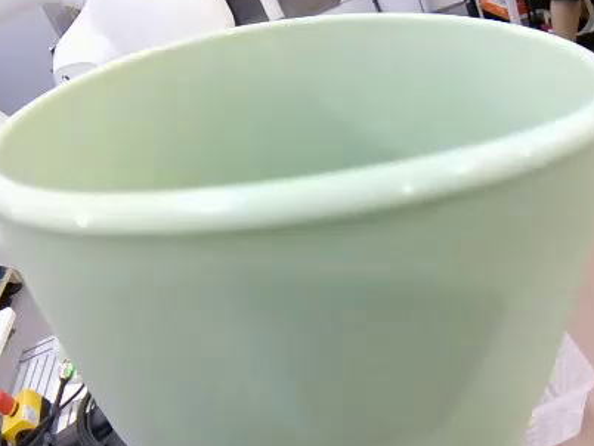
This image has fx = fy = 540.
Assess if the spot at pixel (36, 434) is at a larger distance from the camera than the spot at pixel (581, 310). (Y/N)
Y
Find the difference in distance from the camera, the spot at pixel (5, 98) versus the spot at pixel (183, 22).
Taking the spot at pixel (183, 22) as the reference, the spot at pixel (5, 98) is farther away by 3.13 m.
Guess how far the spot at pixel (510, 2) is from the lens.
The spot at pixel (510, 2) sits 2.50 m from the camera.
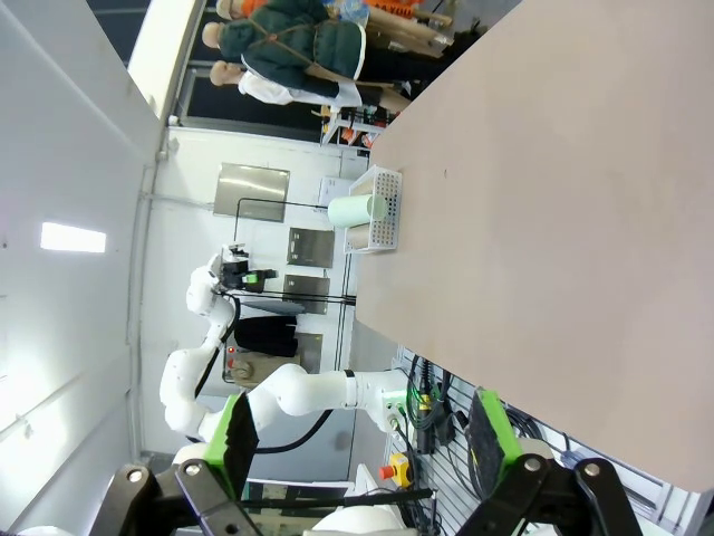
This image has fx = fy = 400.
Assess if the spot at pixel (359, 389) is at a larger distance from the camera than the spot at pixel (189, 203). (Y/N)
N
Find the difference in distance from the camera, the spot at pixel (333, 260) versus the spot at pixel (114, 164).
Taking the spot at pixel (114, 164) as the reference, the spot at pixel (333, 260) is farther away by 1.63 m.
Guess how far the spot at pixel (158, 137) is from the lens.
The spot at pixel (158, 137) sits 3.79 m from the camera.
